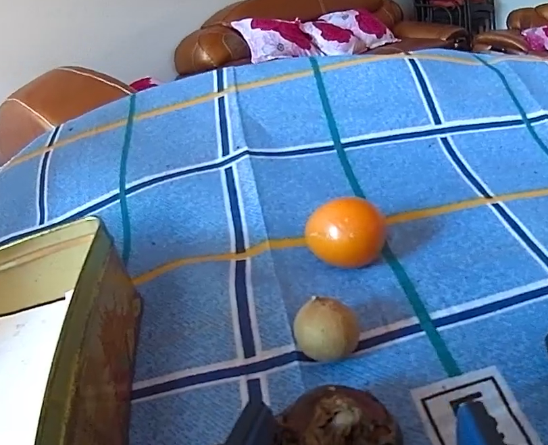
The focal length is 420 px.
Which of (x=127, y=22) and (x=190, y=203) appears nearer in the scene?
(x=190, y=203)

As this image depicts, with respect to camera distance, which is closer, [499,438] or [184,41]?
[499,438]

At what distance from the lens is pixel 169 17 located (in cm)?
235.9

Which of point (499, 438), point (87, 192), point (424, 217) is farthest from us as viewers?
point (87, 192)

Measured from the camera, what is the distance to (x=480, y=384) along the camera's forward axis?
0.131m

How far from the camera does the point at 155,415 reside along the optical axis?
153mm

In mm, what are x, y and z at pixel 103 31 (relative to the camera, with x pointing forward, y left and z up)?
(2121, 1044, 1156)

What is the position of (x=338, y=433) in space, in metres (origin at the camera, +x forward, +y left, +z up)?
(0.102, -0.016, -0.058)

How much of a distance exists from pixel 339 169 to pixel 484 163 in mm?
102

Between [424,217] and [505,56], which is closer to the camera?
[424,217]

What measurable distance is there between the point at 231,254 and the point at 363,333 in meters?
0.093

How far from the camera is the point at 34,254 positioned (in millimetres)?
203

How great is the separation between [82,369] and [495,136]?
0.300 meters

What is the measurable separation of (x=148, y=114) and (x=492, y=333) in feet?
0.966

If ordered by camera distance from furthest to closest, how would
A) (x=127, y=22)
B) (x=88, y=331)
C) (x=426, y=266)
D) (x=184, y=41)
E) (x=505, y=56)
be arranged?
(x=184, y=41), (x=127, y=22), (x=505, y=56), (x=426, y=266), (x=88, y=331)

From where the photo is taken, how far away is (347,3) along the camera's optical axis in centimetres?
287.6

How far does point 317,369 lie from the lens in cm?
15.6

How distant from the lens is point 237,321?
0.184 metres

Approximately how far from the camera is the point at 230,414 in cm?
14.6

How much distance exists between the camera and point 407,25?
9.915 ft

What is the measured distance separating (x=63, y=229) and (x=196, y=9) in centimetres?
269.4

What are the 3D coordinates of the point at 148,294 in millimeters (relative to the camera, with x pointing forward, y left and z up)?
(217, 70, -36)

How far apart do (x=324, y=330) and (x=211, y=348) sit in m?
0.056
